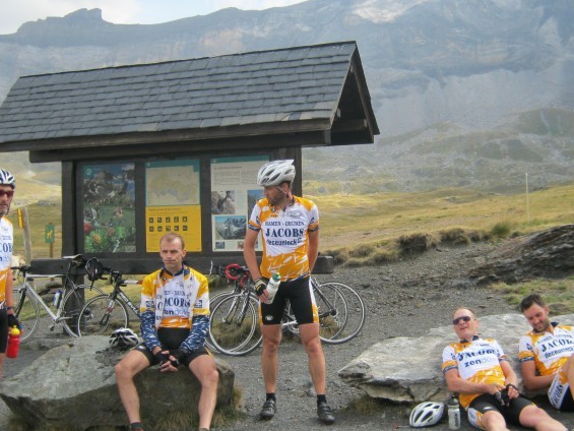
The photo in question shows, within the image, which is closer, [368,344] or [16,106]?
[368,344]

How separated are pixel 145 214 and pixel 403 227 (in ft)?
109

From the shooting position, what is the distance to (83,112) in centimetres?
1181

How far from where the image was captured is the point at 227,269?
9857 millimetres

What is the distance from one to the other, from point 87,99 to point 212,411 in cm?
820

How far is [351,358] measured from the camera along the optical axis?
8.66 meters

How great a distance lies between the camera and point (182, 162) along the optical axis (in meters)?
11.0

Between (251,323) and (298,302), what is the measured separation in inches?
151

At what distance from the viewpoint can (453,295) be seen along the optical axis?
40.4 ft

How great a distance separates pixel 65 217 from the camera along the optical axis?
38.6 feet

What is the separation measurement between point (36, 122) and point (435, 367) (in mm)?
8899

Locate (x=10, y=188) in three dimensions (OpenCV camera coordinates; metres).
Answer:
(-2.45, -0.24, 5.87)

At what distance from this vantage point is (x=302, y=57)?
1119 cm

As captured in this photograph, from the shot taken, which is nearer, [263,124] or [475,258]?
[263,124]

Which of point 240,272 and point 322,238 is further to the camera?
point 322,238

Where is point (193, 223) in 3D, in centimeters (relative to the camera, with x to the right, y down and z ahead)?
(-157, 13, 1087)

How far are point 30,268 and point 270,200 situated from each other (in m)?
7.24

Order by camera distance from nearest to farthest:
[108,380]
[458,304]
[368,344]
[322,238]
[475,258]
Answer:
1. [108,380]
2. [368,344]
3. [458,304]
4. [475,258]
5. [322,238]

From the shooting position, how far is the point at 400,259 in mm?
16366

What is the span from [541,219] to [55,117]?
55.1ft

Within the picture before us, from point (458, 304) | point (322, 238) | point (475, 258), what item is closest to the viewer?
point (458, 304)

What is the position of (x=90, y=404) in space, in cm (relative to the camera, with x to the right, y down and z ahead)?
(-176, 170, 586)

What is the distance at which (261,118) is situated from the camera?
32.9 ft
